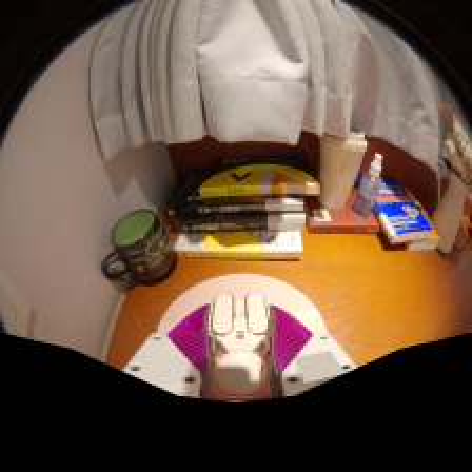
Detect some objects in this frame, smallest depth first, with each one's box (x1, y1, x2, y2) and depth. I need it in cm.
black mug: [101, 209, 177, 284]; 22.4 cm
beige travel cup: [318, 133, 367, 211]; 25.3 cm
clear spray bottle: [352, 154, 384, 219]; 28.7 cm
book: [175, 230, 303, 259]; 30.1 cm
book: [175, 213, 306, 232]; 30.3 cm
book: [198, 154, 320, 198]; 31.0 cm
book: [306, 188, 381, 234]; 31.5 cm
book: [166, 171, 303, 215]; 31.9 cm

